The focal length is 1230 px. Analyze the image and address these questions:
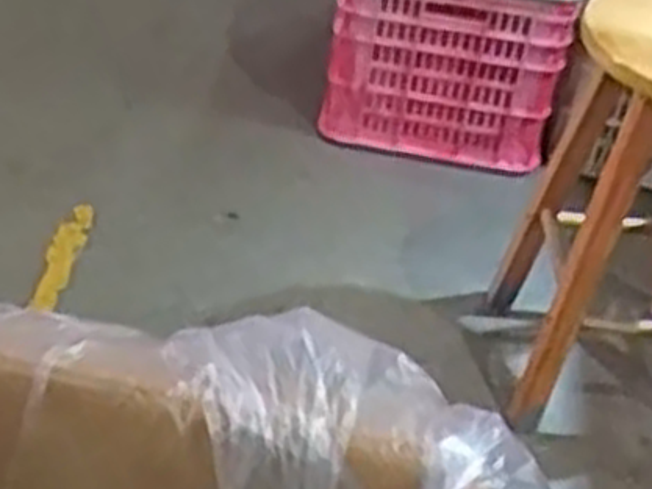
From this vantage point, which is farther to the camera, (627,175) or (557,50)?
(557,50)

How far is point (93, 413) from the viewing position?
2.209 feet

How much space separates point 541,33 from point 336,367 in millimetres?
1217

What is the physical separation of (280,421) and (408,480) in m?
0.08

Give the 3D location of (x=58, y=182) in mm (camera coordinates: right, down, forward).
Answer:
(-387, -91, 1780)

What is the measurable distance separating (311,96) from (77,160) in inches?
17.63

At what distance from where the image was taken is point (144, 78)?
6.307 ft

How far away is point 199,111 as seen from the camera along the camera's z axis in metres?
1.91

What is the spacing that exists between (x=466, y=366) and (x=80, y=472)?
96.2 cm

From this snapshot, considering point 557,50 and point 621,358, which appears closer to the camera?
point 621,358

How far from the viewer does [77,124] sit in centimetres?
180.9

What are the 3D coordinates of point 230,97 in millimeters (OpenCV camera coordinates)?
(-151, -231, 1967)

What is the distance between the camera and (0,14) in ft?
6.17

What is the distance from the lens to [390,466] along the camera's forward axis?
656mm

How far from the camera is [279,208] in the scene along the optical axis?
178.7 centimetres

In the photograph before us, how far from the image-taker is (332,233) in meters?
1.74

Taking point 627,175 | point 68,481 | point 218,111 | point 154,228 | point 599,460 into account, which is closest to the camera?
point 68,481

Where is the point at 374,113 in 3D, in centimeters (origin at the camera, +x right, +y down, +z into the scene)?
(7.3, -20.0, 191.9)

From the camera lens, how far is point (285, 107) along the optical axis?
1984mm

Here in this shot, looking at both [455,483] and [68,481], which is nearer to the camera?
[455,483]

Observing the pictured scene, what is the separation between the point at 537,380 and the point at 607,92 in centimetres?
34.3

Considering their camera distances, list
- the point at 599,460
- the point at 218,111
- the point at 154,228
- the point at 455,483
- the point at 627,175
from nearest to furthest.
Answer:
1. the point at 455,483
2. the point at 627,175
3. the point at 599,460
4. the point at 154,228
5. the point at 218,111

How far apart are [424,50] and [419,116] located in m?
0.11
